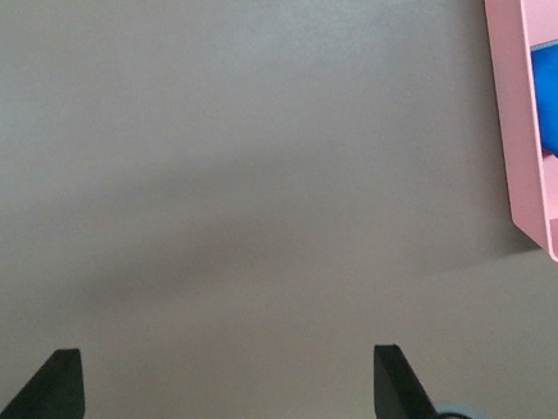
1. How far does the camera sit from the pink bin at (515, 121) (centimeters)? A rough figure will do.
55 cm
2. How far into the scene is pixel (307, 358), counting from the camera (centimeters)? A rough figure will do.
67 cm
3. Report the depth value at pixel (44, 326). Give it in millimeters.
656 mm
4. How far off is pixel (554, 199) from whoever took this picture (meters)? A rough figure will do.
0.62 m
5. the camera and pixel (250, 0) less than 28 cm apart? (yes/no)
No
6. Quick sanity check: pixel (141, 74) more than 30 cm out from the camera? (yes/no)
Yes
